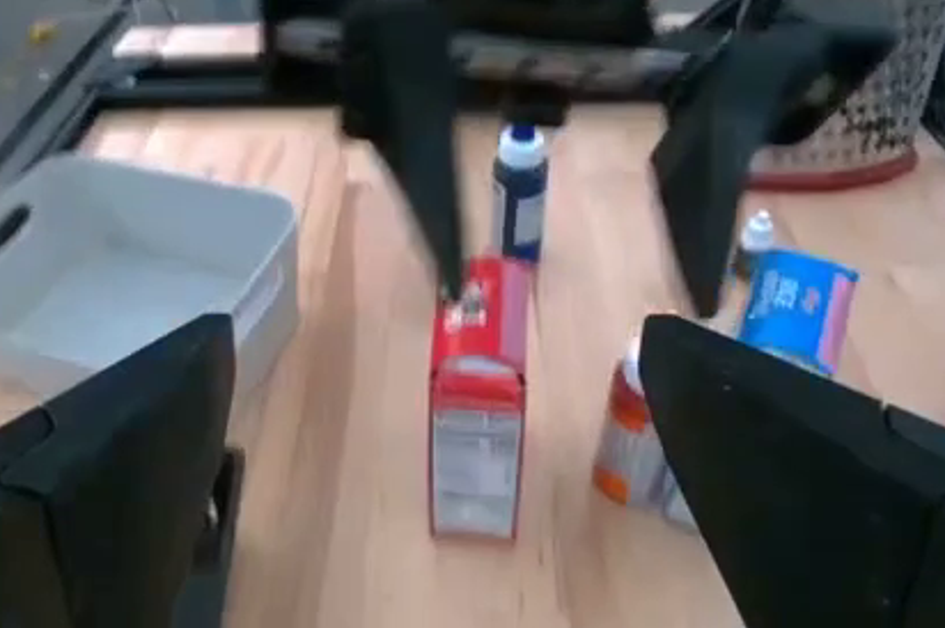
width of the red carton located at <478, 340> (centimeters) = 4
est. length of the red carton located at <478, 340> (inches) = 5
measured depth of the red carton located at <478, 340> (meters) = 0.29
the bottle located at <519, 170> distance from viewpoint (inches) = 18
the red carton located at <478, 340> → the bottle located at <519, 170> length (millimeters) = 189
